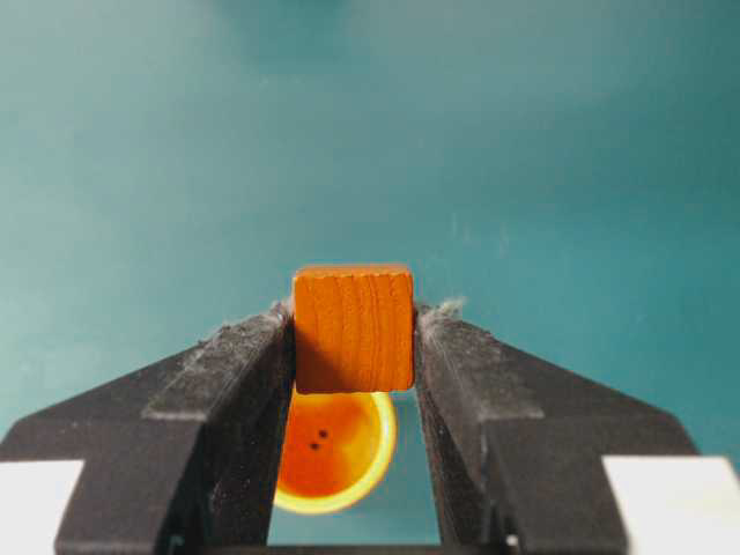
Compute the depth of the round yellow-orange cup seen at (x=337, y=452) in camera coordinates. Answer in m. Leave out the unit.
0.307
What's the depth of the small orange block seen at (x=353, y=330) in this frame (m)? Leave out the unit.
0.142
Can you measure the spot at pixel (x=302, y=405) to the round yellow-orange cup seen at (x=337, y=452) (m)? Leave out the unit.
0.024
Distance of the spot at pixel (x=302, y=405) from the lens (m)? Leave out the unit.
0.311
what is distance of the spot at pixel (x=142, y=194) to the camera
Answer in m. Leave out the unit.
0.369
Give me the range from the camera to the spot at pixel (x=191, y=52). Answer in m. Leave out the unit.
0.391
